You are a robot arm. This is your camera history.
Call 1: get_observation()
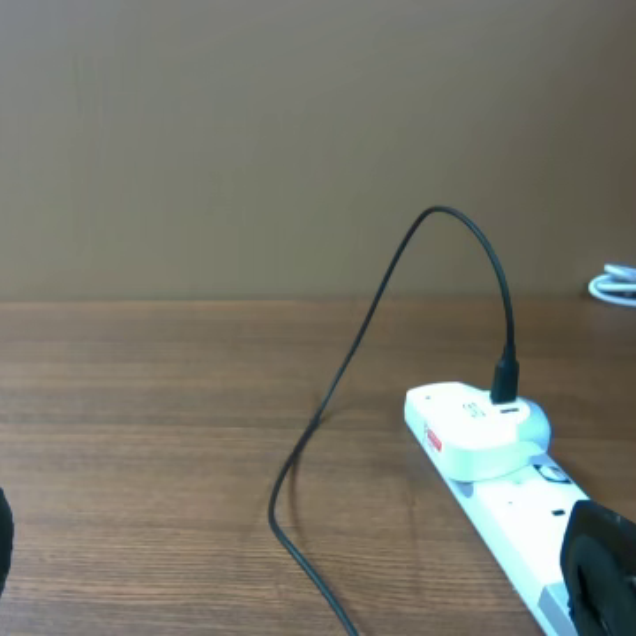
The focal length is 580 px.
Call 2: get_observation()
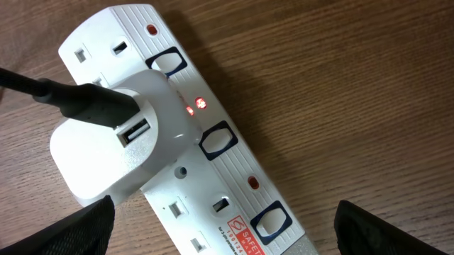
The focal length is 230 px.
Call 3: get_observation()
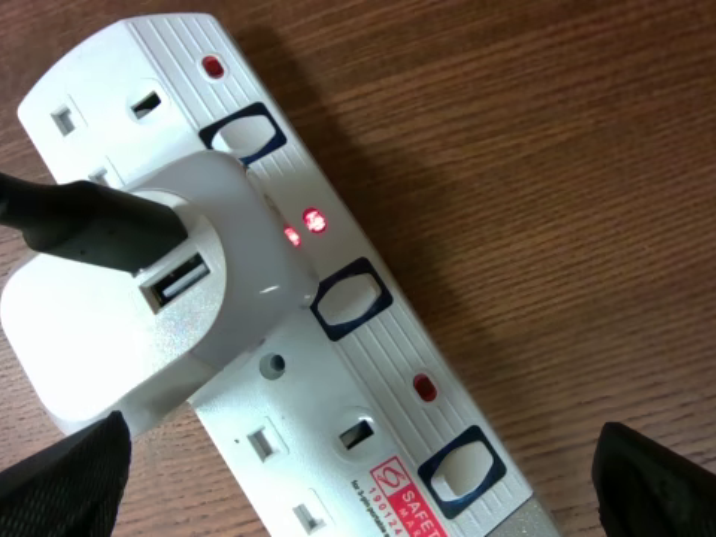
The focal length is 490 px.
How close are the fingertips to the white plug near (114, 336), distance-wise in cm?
5.7
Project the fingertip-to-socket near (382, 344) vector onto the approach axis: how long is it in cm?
3.8
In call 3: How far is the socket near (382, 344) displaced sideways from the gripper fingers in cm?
0.5 right
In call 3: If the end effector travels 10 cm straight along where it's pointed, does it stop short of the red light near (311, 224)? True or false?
False.
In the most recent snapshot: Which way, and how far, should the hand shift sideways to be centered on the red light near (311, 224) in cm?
1.4 left
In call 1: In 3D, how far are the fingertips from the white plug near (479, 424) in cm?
25.5
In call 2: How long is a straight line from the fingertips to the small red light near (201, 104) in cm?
6.3
